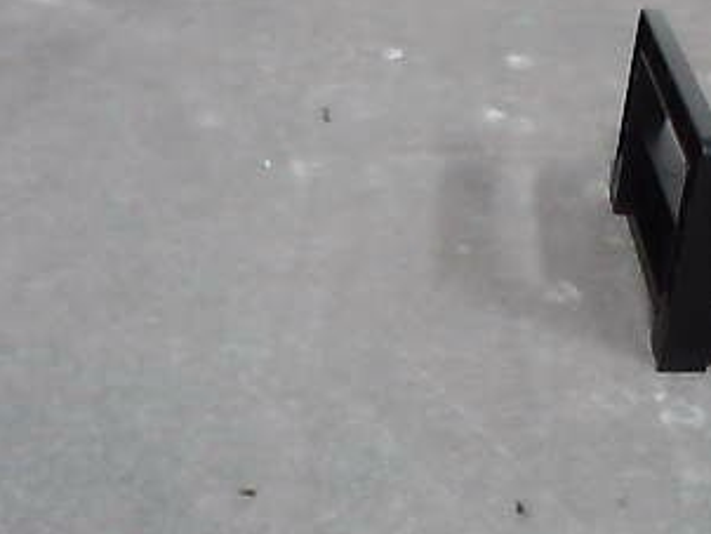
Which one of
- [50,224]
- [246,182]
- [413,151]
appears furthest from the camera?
[413,151]

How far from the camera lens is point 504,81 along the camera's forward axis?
1.714ft

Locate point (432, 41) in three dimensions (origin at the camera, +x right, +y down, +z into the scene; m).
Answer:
(0.040, -0.116, 0.565)

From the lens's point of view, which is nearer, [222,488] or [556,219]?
[222,488]

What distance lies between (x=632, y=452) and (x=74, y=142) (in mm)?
267

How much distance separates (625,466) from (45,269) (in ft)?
0.663

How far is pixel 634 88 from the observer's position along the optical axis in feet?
1.306

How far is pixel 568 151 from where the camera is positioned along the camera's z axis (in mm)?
460

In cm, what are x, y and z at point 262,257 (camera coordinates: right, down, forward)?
(-3.2, -0.3, 38.2)

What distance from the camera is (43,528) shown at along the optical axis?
27.3cm

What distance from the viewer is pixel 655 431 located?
0.991 feet

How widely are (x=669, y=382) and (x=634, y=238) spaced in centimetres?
8.7

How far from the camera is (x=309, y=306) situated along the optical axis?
35.6 cm

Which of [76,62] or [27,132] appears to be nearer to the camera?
[27,132]

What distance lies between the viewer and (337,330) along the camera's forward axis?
345 millimetres

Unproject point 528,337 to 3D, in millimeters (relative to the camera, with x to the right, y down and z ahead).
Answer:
(56, 23, 343)

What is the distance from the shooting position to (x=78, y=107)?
1.575 feet

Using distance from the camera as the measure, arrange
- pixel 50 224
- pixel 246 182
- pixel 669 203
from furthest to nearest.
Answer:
1. pixel 246 182
2. pixel 50 224
3. pixel 669 203

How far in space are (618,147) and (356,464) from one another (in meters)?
0.232

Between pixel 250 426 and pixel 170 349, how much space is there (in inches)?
1.77

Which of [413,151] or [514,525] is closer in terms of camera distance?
[514,525]

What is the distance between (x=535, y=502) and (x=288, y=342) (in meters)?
0.100

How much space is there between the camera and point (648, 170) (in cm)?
37.6
